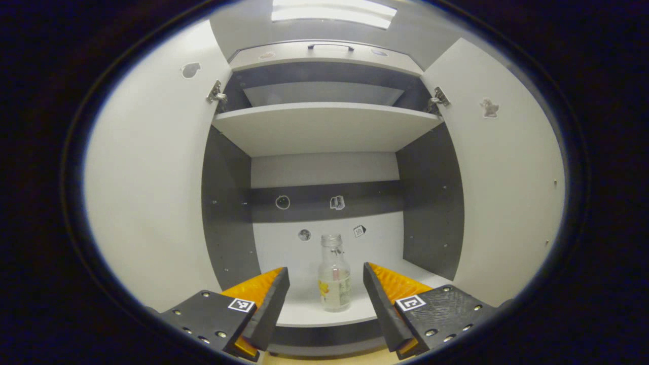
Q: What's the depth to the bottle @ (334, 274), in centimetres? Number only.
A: 25.5
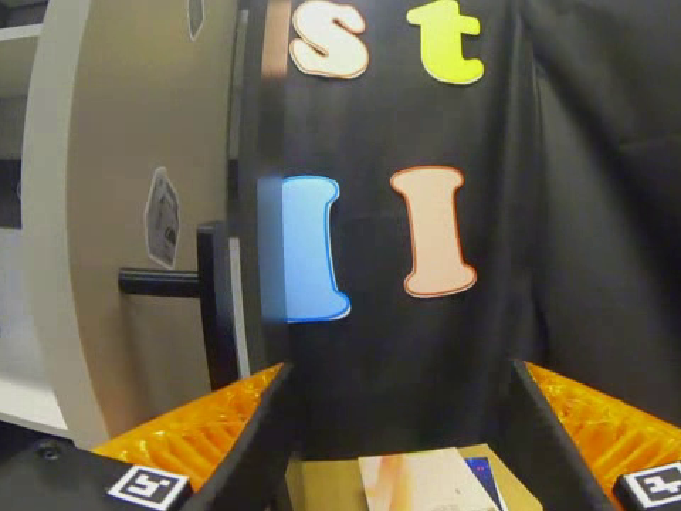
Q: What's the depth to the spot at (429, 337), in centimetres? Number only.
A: 98.2
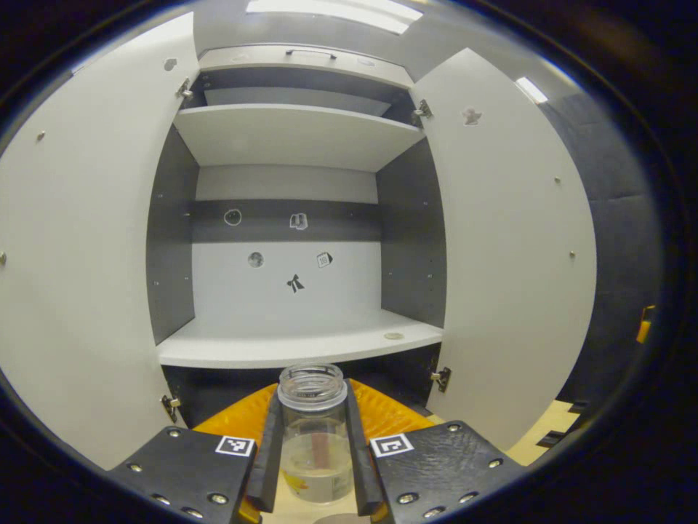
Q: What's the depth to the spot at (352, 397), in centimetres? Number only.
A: 11.5
